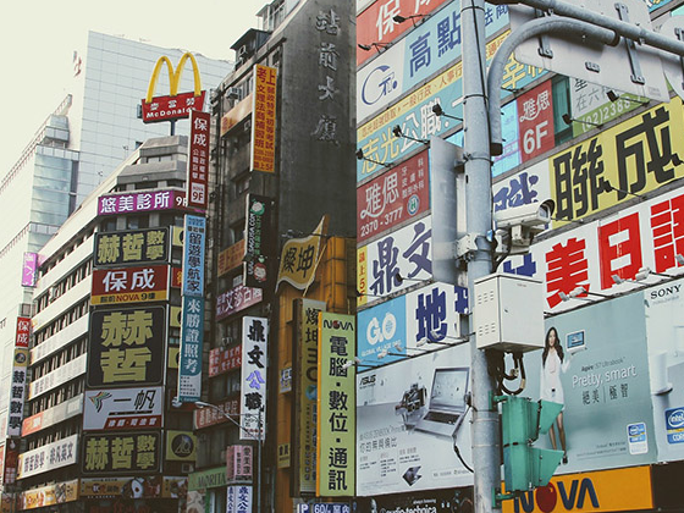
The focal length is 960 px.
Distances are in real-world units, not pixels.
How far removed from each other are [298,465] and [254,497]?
12.1 feet

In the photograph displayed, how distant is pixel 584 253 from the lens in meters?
25.1

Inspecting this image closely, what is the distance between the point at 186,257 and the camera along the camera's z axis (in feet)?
165

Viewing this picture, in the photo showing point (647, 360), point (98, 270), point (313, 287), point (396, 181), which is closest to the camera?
point (647, 360)

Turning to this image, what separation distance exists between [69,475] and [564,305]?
47.4m

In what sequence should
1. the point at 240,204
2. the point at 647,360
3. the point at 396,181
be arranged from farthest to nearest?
the point at 240,204, the point at 396,181, the point at 647,360

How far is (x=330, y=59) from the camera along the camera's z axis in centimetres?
4934

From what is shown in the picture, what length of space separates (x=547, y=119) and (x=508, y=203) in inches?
106

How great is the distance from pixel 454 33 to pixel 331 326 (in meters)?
12.0

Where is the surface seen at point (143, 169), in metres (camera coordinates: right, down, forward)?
(-13.38, -5.90, 65.53)

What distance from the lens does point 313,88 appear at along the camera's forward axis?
160 feet

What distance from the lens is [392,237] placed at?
3423cm

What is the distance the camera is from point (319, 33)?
162 feet

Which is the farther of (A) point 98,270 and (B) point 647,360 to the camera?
(A) point 98,270

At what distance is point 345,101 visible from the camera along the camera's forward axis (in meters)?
49.8

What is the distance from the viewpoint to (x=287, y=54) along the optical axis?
48250 millimetres

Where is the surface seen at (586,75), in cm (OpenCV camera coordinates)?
(222, -165, 862)

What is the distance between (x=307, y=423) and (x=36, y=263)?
47.9 m

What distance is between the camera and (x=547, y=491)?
82.9 ft

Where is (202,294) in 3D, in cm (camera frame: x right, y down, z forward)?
(-722, 199, 5016)

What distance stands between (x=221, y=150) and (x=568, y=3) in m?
46.0

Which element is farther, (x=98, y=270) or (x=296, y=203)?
(x=98, y=270)

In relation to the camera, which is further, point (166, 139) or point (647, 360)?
point (166, 139)
